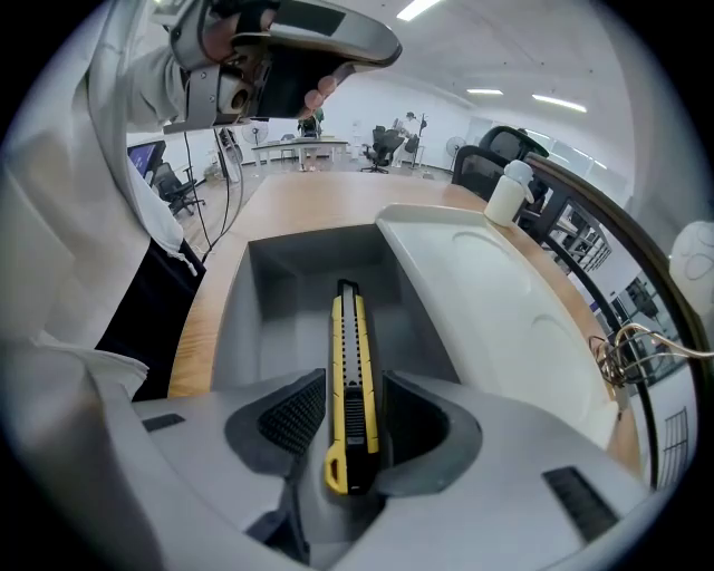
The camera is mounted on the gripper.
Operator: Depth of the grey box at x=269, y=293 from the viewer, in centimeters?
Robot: Approximately 15.9 cm
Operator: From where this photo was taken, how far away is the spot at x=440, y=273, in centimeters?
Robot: Approximately 10.4 cm
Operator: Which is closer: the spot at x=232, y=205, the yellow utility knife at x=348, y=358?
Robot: The yellow utility knife at x=348, y=358
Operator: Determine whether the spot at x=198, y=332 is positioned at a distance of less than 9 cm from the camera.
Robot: Nope
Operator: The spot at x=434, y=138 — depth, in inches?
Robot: Approximately 140.5 in
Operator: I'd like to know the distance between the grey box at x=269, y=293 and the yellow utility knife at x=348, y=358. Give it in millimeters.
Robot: Approximately 101 mm
